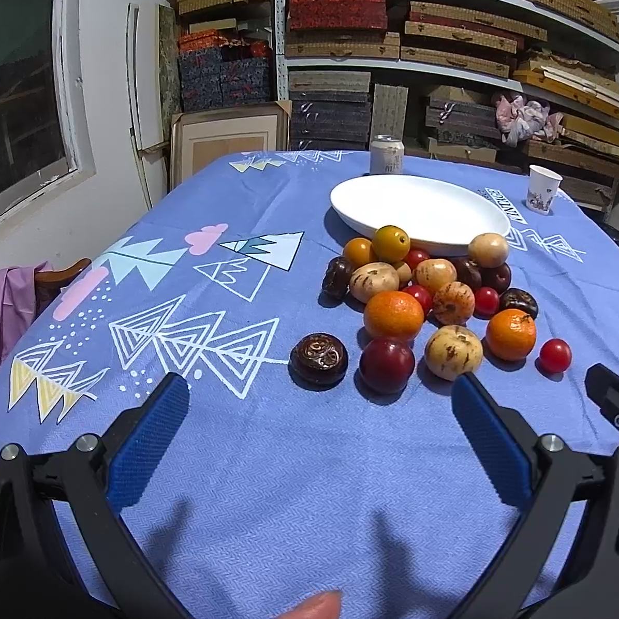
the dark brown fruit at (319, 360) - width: 4.2 centimetres
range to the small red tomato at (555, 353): 21.2 centimetres
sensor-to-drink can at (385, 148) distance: 54.7 centimetres
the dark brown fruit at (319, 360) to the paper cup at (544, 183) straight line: 56.2 centimetres
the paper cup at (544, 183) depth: 47.7 centimetres
